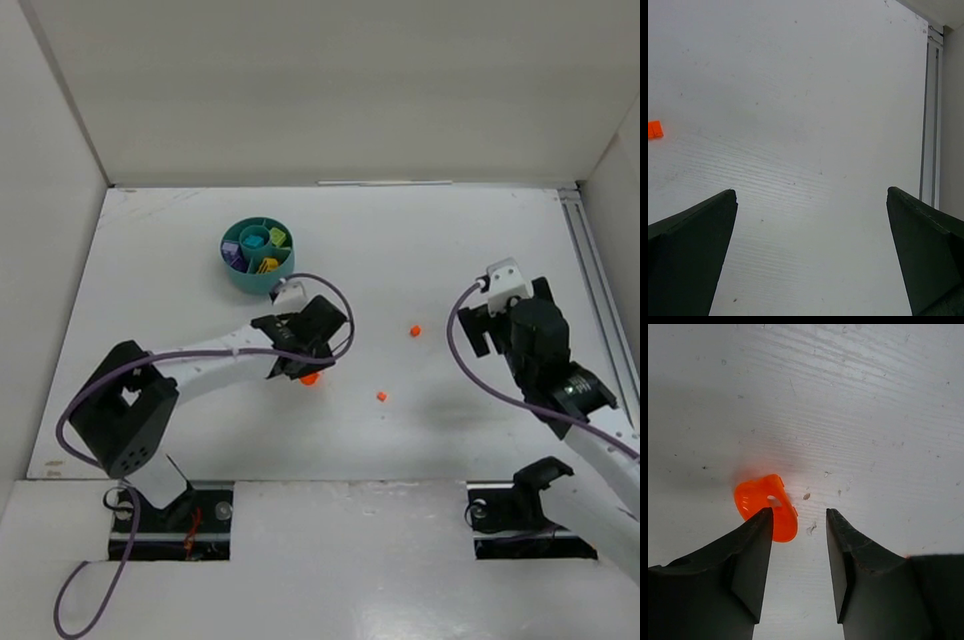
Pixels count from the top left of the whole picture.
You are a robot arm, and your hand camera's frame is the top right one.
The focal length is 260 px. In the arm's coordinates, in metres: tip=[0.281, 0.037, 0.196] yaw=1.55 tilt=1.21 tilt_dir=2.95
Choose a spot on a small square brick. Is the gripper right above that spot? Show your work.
Small square brick: at (652, 130)
Going straight down, the gripper lands at: (752, 217)
Offset right in the image ≈ -0.111 m
Offset up in the image ≈ 0.083 m
Image right, in the arm's axes = (cos(yaw), sin(yaw)) = (cos(1.55), sin(1.55)) = (0.021, 1.000)
Image up, in the arm's axes = (-sin(yaw), cos(yaw)) = (-1.000, 0.021)
Move = offset right × image right + offset up × image up = -0.111 × (0.021, 1.000) + 0.083 × (-1.000, 0.021) = (-0.085, -0.109) m
Goal = tip + move = (0.281, 0.037) + (-0.085, -0.109) = (0.196, -0.072) m
Length of the move = √((-0.085)² + (-0.109)²) = 0.138 m
Lined up (within 0.02 m)? 0.138 ≥ 0.02, so no
